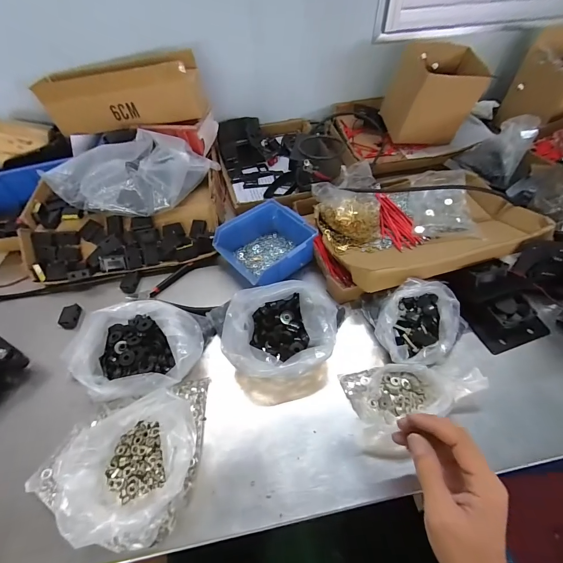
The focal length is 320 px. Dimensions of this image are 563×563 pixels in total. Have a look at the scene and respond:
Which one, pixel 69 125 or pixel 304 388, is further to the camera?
pixel 69 125

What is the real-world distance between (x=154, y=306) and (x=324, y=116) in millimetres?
657

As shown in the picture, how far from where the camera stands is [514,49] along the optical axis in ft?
2.659

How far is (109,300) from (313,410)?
39.1 centimetres

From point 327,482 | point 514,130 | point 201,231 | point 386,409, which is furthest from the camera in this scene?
point 514,130

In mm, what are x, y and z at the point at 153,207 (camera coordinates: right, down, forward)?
(-217, -126, 537)

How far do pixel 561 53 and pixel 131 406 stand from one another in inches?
44.64

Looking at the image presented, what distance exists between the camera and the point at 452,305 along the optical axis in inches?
15.78

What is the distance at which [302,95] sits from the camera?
829mm

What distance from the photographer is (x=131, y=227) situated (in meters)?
0.543

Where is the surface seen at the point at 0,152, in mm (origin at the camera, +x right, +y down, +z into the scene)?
(-550, -253, 618)

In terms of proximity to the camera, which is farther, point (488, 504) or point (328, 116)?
point (328, 116)

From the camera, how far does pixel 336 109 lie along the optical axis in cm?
80.3

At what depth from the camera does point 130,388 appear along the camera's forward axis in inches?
14.87

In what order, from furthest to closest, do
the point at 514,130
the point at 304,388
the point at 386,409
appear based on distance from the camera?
the point at 514,130 > the point at 304,388 > the point at 386,409

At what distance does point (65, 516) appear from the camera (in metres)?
0.280

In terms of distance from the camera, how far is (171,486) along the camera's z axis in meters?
0.309

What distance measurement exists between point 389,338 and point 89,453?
351 mm

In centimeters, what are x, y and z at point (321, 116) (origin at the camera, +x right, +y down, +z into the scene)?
(10.3, -42.2, 80.6)

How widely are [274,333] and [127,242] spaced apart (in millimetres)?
302

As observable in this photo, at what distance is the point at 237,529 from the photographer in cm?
32.5

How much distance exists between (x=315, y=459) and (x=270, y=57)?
33.07 inches

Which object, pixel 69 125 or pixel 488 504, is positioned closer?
pixel 488 504
